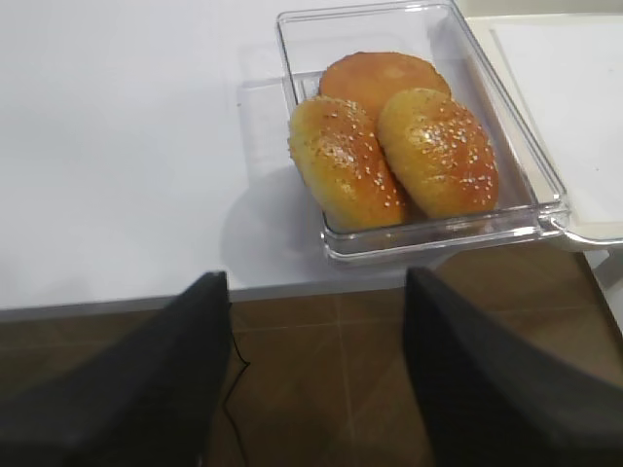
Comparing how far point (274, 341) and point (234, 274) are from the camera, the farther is point (274, 341).
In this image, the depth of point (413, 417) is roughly 0.98 m.
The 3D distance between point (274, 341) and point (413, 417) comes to 0.33 m.
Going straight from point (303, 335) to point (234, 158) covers 0.80 m.
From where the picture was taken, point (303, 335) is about 1.08 m away.
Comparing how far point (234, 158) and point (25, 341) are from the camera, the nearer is point (234, 158).
